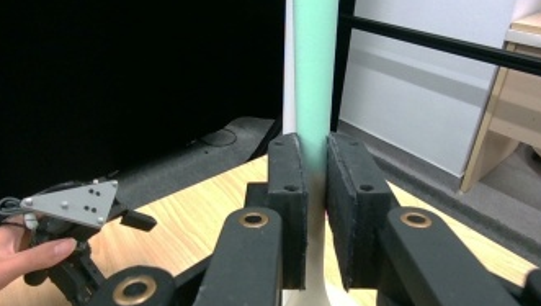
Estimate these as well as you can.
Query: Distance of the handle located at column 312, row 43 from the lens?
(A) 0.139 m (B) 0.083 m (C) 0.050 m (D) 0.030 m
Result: (B) 0.083 m
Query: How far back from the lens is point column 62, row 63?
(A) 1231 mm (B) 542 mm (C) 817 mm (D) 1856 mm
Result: (A) 1231 mm
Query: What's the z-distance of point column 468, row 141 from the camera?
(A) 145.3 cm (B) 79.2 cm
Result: (A) 145.3 cm
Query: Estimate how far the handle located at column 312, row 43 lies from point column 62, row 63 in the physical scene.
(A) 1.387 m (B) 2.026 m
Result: (A) 1.387 m
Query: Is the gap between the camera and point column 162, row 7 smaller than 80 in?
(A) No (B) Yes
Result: (B) Yes
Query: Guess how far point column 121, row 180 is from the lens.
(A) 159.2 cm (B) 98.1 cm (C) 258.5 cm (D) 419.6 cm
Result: (A) 159.2 cm
